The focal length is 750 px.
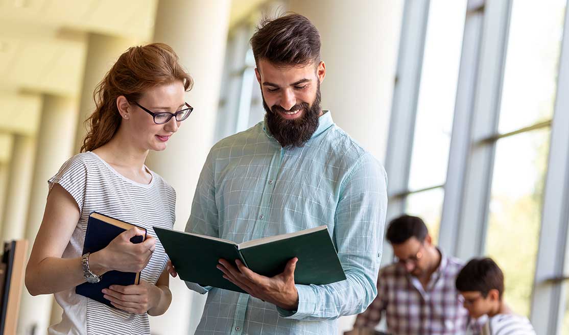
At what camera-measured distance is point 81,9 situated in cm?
1121

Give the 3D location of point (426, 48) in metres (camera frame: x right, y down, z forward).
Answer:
(1.40, -1.18, 7.41)

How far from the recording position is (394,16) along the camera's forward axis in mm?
4727

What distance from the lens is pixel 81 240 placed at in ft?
7.83

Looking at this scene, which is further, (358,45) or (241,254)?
(358,45)

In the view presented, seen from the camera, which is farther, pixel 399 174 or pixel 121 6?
pixel 121 6

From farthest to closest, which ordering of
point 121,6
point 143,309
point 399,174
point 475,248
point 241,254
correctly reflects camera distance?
point 121,6
point 399,174
point 475,248
point 143,309
point 241,254

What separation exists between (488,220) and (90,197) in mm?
4316

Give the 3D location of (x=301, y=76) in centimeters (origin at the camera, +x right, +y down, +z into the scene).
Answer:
(5, -28, 232)

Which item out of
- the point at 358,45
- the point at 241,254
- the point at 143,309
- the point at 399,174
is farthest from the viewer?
the point at 399,174

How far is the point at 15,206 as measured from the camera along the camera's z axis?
19.7 m

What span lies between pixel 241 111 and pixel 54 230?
9750 mm

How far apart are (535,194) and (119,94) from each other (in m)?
3.84

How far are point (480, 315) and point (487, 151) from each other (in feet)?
6.59

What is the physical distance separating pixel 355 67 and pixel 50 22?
27.9 feet

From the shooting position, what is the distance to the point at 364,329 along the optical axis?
3.53 metres

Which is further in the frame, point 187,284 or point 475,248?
point 475,248

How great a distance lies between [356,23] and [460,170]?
233 centimetres

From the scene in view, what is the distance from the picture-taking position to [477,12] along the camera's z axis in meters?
6.58

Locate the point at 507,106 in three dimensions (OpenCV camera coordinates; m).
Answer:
(1.78, -0.48, 5.98)

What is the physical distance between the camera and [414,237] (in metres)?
5.23

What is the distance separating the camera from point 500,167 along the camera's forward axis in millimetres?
5934

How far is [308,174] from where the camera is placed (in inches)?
93.7
